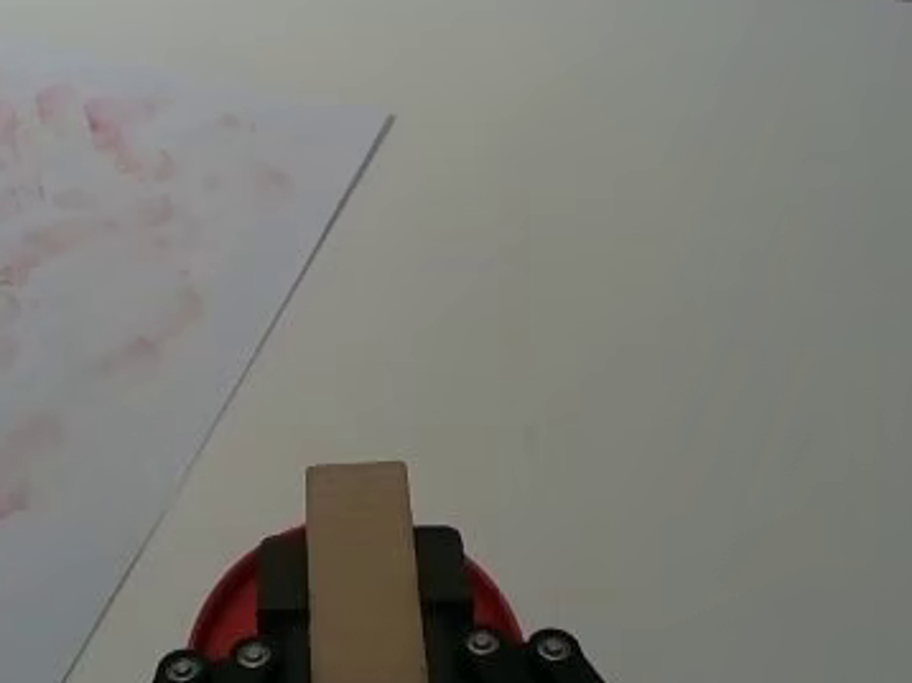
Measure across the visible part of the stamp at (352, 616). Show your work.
Real span ≈ 1.7 cm
Edge pixels: (309, 618), (421, 614)
Apparent span = √((421 − 309)² + (618 − 614)²) = 112 px
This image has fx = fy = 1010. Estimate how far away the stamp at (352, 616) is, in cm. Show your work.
Depth = focal length × real span / apparent span = 1010 × 1.7 / 112 = 15.3 cm
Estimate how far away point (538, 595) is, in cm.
21.2
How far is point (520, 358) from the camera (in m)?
0.259
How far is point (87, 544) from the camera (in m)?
0.220
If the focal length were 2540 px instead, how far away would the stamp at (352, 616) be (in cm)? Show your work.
Depth = focal length × real span / apparent span = 2540 × 1.7 / 112 = 38.6 cm
